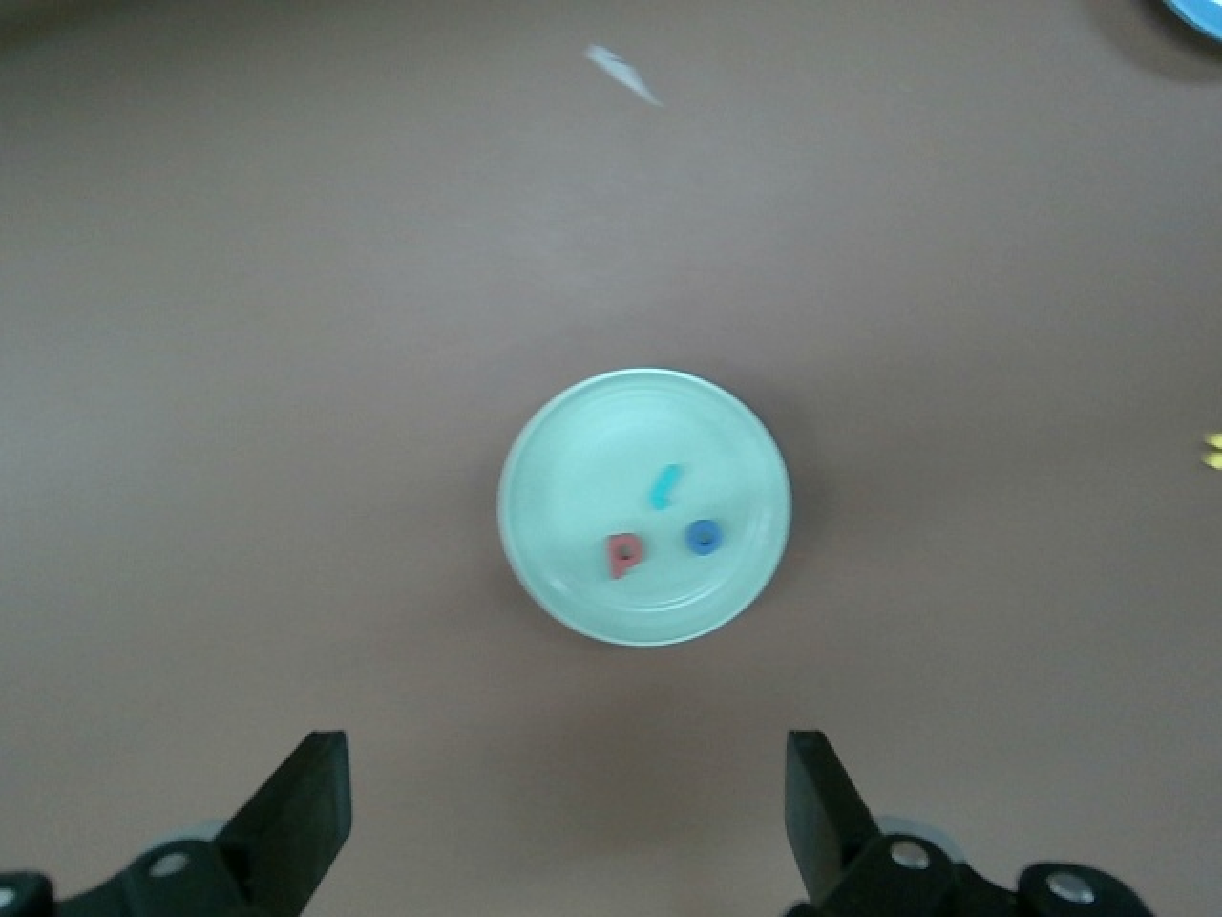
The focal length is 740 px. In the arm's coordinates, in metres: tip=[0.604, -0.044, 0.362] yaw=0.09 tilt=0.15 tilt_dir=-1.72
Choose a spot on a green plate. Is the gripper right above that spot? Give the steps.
Green plate: at (642, 453)
Spot straight below the gripper: (619, 435)
Gap right in the picture ≈ 0.016 m
Gap up in the picture ≈ -0.013 m
Picture right, in the arm's axes = (cos(yaw), sin(yaw)) = (cos(0.09), sin(0.09)) = (0.996, 0.090)
Picture up, in the arm's axes = (-sin(yaw), cos(yaw)) = (-0.090, 0.996)
Move = gap right × picture right + gap up × picture up = 0.016 × (0.996, 0.090) + (-0.013) × (-0.090, 0.996) = (0.017, -0.012) m
Target = tip + move = (0.604, -0.044) + (0.017, -0.012) = (0.621, -0.056) m
Length of the move = √(0.017² + (-0.012)²) = 0.021 m
Lined up (within 0.02 m)? 0.021 ≥ 0.02, so no
